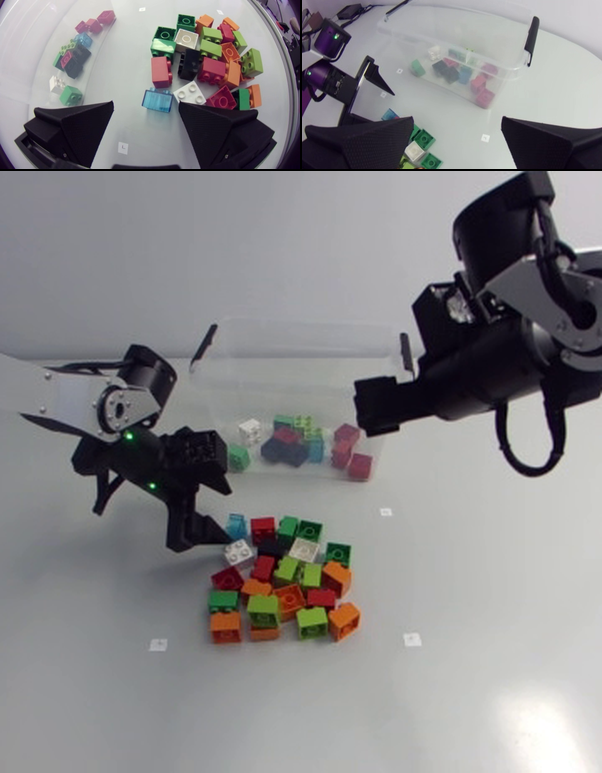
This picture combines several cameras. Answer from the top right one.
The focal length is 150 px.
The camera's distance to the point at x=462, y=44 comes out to 0.400 metres.
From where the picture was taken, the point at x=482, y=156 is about 0.263 metres away.
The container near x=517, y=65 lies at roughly 0.157 metres from the camera.
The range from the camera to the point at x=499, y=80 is 0.197 metres.
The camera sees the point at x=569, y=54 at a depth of 0.387 metres.
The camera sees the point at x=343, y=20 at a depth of 0.741 metres.
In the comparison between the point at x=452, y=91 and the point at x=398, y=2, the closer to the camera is the point at x=452, y=91.
